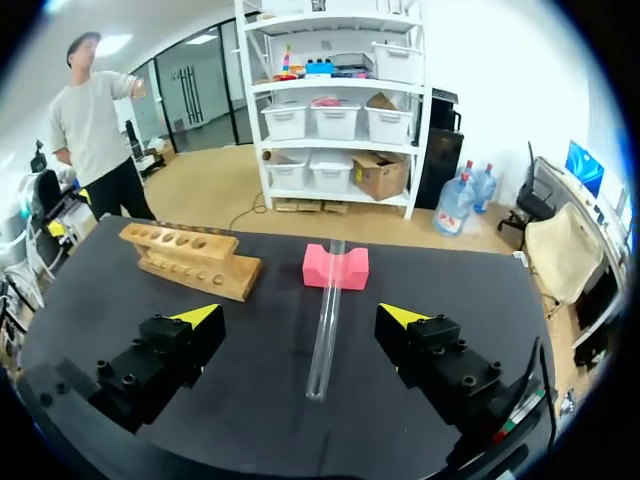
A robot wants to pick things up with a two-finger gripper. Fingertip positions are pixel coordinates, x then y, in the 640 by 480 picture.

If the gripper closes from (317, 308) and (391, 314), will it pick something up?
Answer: No

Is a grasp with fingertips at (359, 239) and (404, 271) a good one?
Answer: No

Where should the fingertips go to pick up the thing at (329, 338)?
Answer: [[300, 280], [368, 288]]

